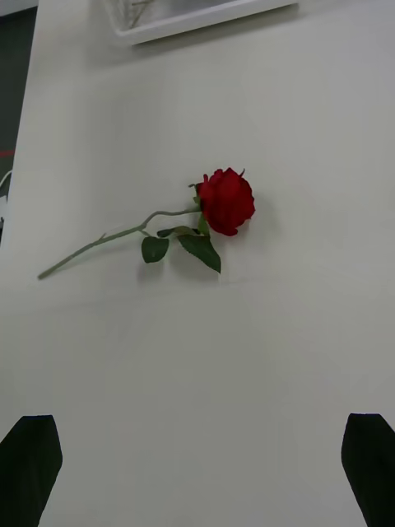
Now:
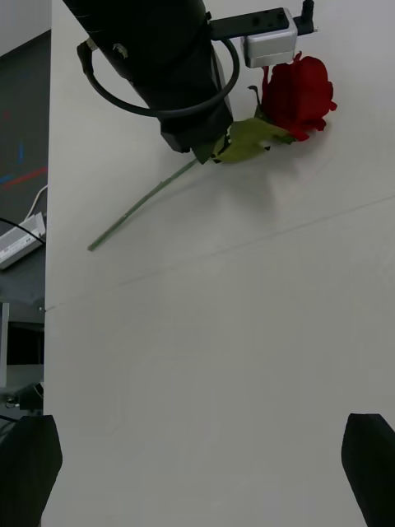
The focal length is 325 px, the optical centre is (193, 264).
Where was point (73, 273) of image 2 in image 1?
[21, 297]
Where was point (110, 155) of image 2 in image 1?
[67, 195]
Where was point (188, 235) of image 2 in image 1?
[119, 283]
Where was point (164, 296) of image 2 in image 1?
[92, 331]
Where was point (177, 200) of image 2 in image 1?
[115, 250]
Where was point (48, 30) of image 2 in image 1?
[36, 6]
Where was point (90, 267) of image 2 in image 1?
[36, 294]
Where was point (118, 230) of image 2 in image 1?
[64, 267]
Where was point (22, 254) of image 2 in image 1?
out of view
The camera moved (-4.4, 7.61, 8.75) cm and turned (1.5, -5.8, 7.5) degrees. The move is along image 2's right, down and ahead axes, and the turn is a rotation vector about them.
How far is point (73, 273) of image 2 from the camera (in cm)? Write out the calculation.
In image 1: (21, 297)
Lens distortion: small
With the camera's turn undone = (21, 297) rotated by (-1.5, 5.8, -7.5) degrees = (66, 323)
Shift in y = 323 - 273 = 50 px
Pixels from centre = 323 - 264 = 59 px
Depth = (focal length * move down - pixels from centre * move ahead) / shift = (325 * 7.61 - 59 * 8.75) / 50 = (2473.25 - 516.25) / 50 = 1957 / 50 = 39.1 cm
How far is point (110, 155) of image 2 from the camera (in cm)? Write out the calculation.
In image 1: (67, 195)
Lens distortion: small
With the camera's turn undone = (67, 195) rotated by (-1.5, 5.8, -7.5) degrees = (97, 220)
Shift in y = 220 - 155 = 65 px
Pixels from centre = 220 - 264 = -44 px
Depth = (focal length * move down - pixels from centre * move ahead) / shift = (325 * 7.61 - (-44) * 8.75) / 65 = (2473.25 - (-385)) / 65 = 2858.25 / 65 = 44.0 cm
